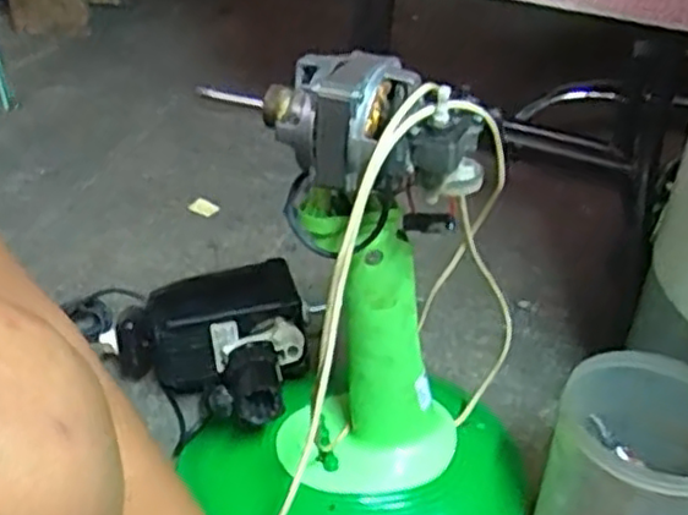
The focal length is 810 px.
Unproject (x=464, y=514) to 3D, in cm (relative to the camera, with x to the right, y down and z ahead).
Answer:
(10.7, 23.5, 73.3)

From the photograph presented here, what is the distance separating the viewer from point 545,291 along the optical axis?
1094mm

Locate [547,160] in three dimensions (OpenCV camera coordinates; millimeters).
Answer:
(298, -141, 1246)

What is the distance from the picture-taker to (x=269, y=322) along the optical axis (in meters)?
0.81

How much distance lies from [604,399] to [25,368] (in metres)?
0.60

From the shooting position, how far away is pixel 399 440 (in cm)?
73.1

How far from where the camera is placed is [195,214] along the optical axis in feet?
3.86

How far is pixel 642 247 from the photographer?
108.2cm

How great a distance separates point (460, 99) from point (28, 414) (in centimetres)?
38.7

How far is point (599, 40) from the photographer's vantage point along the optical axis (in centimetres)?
132.0

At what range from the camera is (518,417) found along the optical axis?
0.87 metres

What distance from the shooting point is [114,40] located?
5.661ft

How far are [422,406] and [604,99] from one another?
72.1cm

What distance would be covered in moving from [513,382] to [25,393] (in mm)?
746

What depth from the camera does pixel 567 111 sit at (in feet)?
4.32

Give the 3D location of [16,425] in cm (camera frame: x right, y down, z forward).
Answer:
(-8.8, 4.5, 20.7)
